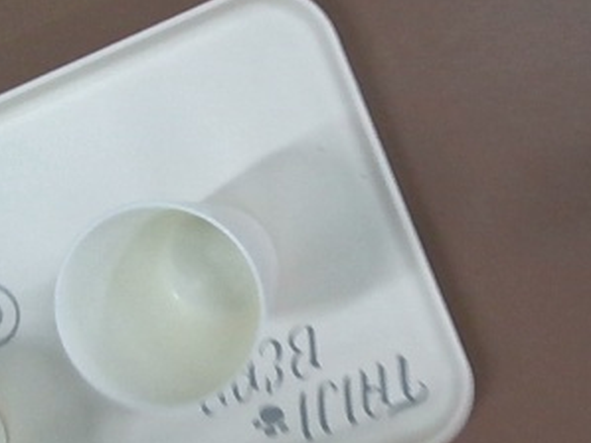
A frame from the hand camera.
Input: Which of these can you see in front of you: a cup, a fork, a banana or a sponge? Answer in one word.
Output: Cup
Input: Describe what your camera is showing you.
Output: A white cup stands on a pale tray with grey lettering that appears upside down, set on a brown surface.
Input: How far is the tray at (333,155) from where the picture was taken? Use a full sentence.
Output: The tray at (333,155) appears at a camera distance of 342 millimeters.
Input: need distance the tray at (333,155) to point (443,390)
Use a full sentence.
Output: The Euclidean distance from the tray at (333,155) to point (443,390) measures 119 millimeters.
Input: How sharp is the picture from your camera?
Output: It is rather soft and slightly blurry.
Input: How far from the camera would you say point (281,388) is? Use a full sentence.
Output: From the viewpoint of this photo, point (281,388) is 360 millimeters away.
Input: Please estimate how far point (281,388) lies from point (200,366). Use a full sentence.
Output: Point (281,388) and point (200,366) sit about 53 millimeters from each other.
